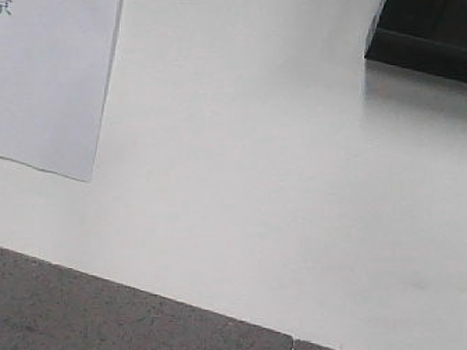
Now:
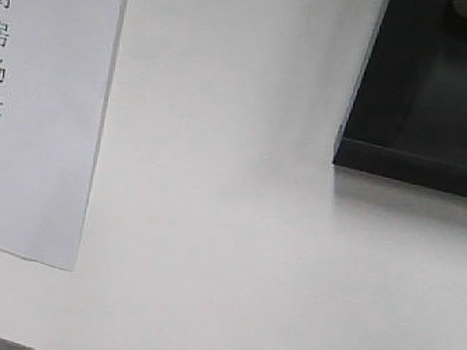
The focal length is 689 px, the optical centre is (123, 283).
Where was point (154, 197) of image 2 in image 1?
[174, 101]
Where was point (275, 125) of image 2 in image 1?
[304, 18]
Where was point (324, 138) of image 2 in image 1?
[357, 30]
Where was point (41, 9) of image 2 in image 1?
out of view
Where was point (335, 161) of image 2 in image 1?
[368, 56]
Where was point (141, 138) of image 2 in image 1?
[159, 36]
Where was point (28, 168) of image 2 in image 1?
[41, 72]
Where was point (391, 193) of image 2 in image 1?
[425, 91]
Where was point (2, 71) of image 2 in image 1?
out of view
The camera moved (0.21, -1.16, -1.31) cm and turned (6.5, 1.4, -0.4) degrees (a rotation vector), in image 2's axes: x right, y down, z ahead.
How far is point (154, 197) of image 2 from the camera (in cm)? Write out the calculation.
In image 1: (174, 101)
Lens distortion: small
Without the rotation = (174, 101) rotated by (-6.5, -1.4, 0.4) degrees = (157, 183)
Disparity in y = 183 − 197 = -14 px
Pixels from centre = 183 − 283 = -100 px
Depth = (focal length × move down − pixels from centre × move ahead) ÷ disparity = (689 × (-1.16) − (-100) × (-1.31)) ÷ (-14) = (-799.24 − 131) ÷ (-14) = -930.24 ÷ (-14) = 66.4 cm
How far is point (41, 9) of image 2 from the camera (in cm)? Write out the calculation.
In image 1: out of view, so can't triangulate
Depth by eye ≈ 59.4 cm
